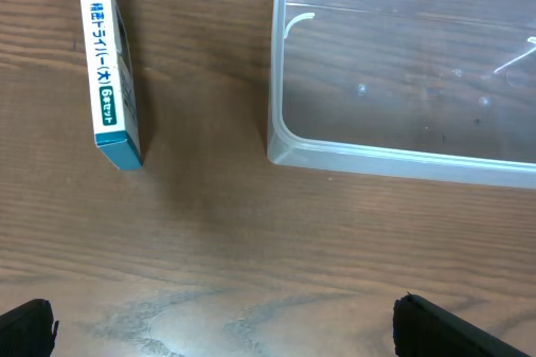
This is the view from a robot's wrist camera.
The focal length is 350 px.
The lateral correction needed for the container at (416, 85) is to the right.
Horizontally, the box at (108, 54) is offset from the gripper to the left.
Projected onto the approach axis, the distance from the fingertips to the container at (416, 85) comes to 267 millimetres.
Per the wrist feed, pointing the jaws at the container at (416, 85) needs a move up.
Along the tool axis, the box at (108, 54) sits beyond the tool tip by 181 millimetres.
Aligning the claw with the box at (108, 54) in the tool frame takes 79 millimetres left and 53 millimetres up.
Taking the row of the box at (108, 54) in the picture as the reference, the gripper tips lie below it.
